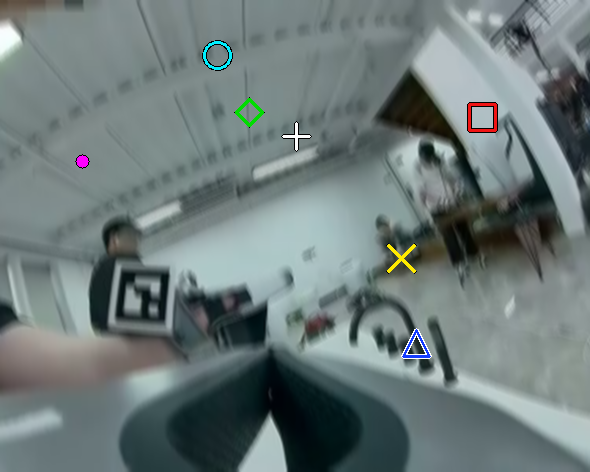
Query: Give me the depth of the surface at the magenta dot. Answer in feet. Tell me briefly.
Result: About 6.3 feet.
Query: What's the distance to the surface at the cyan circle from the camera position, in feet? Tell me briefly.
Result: The depth is 5.5 feet.
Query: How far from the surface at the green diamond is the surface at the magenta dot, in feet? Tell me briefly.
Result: Somewhere around 6.7 feet.
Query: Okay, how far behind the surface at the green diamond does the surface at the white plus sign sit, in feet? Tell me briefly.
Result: Estimated 2.8 feet.
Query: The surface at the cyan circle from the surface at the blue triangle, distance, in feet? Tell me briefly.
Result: Estimated: 7.9 feet.
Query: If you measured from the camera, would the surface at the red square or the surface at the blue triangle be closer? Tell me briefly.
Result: The surface at the blue triangle is nearer the lens.
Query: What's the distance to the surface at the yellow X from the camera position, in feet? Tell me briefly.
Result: That's 14.4 feet.
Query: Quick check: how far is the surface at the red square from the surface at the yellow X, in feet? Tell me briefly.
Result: Around 9.1 feet, point to point.
